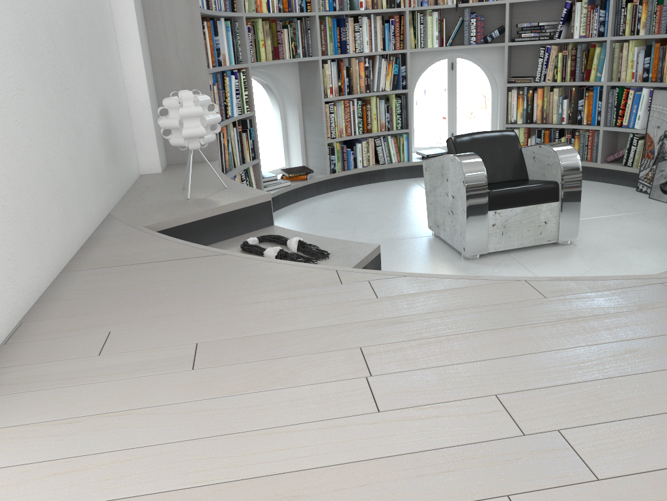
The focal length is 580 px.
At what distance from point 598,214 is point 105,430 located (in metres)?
4.17

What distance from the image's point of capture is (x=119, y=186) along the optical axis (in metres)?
3.03

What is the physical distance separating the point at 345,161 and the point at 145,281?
3988 mm

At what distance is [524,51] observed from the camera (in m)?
5.74

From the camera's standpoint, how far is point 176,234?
2.63m

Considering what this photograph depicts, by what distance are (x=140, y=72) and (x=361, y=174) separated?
9.23ft

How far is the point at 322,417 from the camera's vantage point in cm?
115

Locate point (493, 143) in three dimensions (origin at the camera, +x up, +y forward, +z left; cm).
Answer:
(64, 413, -114)

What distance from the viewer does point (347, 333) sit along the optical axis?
1475mm

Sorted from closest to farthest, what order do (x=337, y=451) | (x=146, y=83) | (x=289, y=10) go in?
(x=337, y=451) → (x=146, y=83) → (x=289, y=10)

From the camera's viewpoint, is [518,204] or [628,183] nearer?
[518,204]

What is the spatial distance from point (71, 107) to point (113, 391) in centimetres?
152

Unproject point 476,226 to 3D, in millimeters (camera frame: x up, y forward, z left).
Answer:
(41, 3664, -907)

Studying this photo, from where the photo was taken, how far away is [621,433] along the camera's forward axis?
1.05 meters

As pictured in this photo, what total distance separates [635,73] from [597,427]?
15.6ft

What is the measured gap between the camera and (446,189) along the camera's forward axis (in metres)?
3.88

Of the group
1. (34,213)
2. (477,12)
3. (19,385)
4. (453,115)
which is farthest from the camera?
(453,115)

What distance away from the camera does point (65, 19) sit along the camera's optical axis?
7.94 feet

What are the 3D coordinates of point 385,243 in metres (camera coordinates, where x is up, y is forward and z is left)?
(-0.08, 4.16, -0.37)

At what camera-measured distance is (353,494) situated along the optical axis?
949 millimetres

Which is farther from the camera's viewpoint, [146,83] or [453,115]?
[453,115]

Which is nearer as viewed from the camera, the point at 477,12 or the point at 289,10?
the point at 289,10

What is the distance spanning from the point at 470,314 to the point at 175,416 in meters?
0.79
